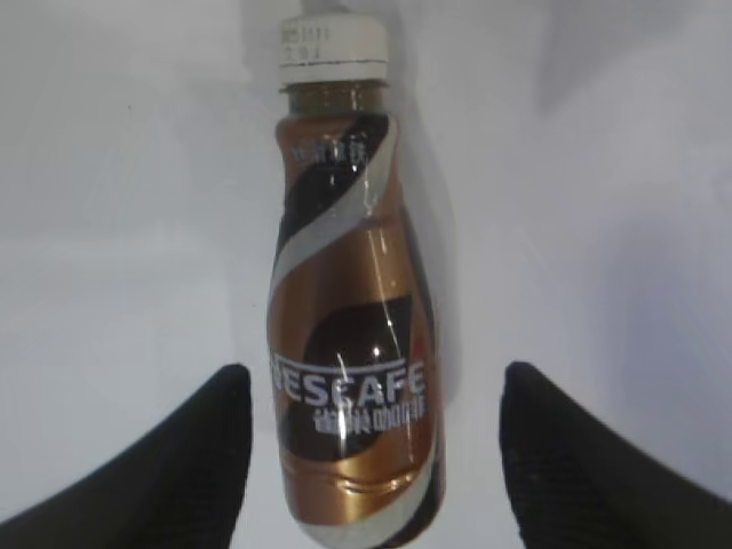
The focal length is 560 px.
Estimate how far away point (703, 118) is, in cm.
19.0
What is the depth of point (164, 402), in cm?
23.7
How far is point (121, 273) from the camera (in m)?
0.217
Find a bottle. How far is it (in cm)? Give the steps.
Pixel: (349, 287)
Edge pixels: (271, 289), (423, 273)
Apparent size = sqrt((423 - 271)^2 + (289 - 273)^2) = 153 px
Physical size: about 4.7 cm
Distance from the camera = focal length * physical size / apparent size = 560 * 4.7 / 153 = 17.2 cm
